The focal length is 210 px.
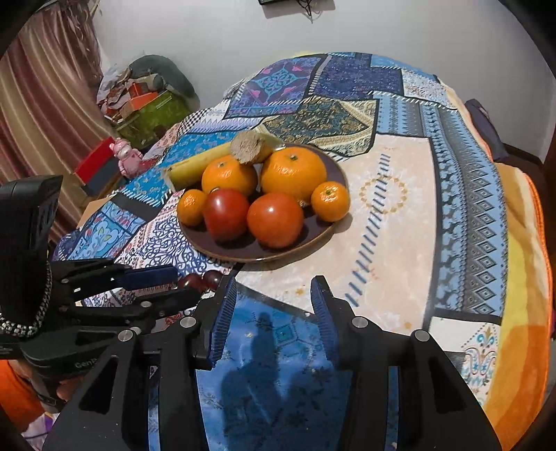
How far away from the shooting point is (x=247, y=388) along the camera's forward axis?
12.3 centimetres

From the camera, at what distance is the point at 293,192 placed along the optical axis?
191mm

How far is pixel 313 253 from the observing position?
0.186m

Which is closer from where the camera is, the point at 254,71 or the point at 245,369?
the point at 245,369

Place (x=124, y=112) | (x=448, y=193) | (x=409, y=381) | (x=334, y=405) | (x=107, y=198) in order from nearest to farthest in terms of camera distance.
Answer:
(x=409, y=381)
(x=334, y=405)
(x=448, y=193)
(x=107, y=198)
(x=124, y=112)

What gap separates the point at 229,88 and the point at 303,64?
0.339 m

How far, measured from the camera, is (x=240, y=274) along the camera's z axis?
19.0cm

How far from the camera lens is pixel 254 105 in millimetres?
452

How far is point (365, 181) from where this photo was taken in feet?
0.743

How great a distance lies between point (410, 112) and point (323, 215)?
1.018 ft

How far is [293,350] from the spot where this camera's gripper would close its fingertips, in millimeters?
54

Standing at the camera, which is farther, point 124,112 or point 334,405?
point 124,112

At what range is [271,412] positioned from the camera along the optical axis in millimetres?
109

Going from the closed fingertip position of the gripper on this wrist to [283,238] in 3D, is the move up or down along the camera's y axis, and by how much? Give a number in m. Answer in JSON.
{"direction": "up", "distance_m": 0.030}

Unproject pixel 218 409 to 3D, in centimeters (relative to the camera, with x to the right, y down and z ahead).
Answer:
(-3.9, 13.1, 11.2)

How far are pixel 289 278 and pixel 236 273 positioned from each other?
4.9cm

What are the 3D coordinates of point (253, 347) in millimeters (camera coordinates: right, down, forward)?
(-14, 89, 146)

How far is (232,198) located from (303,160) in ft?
0.246

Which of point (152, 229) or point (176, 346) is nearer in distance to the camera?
point (176, 346)

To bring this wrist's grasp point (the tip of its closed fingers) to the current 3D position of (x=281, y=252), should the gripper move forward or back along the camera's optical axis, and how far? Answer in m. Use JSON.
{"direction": "forward", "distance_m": 0.048}

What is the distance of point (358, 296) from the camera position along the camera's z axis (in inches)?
5.97

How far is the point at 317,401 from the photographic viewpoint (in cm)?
10.8

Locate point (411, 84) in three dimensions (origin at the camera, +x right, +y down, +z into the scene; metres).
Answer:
(0.308, -0.322, 0.315)

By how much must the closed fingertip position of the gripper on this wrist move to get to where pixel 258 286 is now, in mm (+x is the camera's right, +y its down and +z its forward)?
(-13, 12, 50)

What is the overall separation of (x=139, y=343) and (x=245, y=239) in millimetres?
151

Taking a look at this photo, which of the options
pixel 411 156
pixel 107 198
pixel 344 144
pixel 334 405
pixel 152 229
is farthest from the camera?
pixel 107 198

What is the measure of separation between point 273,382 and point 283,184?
0.538ft
